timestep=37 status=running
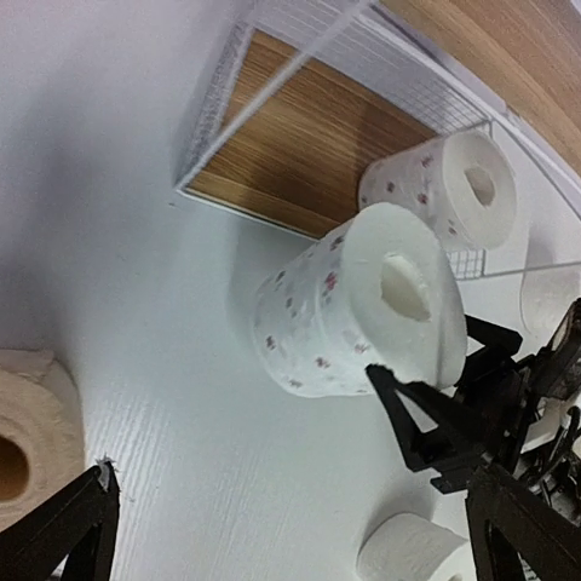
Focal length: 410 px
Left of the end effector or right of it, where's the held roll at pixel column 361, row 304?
right

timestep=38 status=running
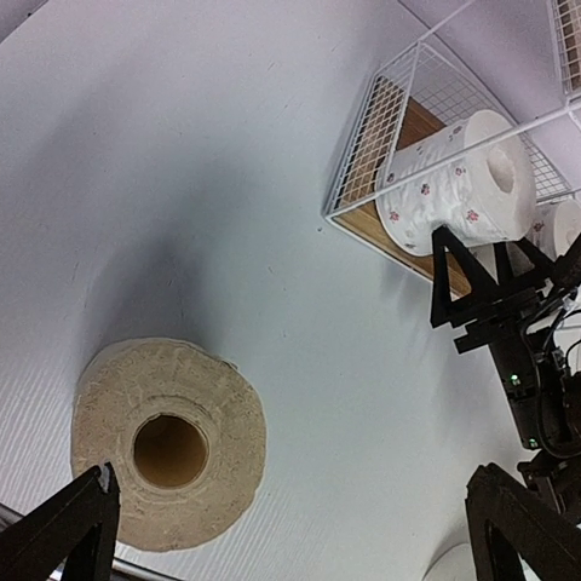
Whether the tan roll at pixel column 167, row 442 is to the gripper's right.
no

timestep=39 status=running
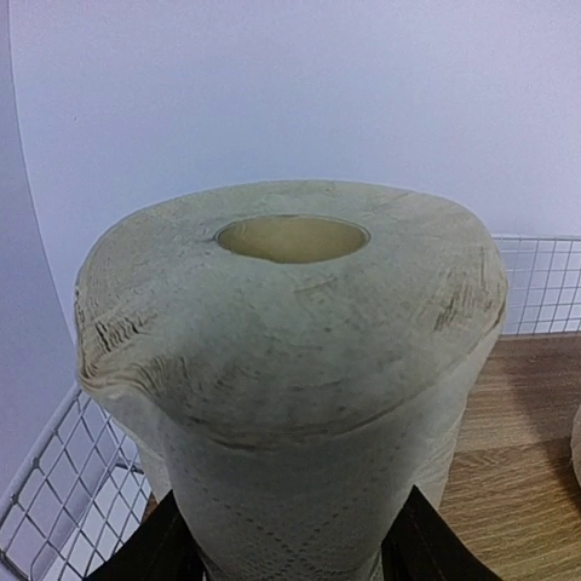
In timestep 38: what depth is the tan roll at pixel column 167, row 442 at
approximately 21.0 centimetres

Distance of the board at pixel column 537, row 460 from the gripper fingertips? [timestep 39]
approximately 12.5 centimetres

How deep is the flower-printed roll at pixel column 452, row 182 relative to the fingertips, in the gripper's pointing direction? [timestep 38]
approximately 23.7 centimetres

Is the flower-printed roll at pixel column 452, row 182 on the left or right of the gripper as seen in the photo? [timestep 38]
right

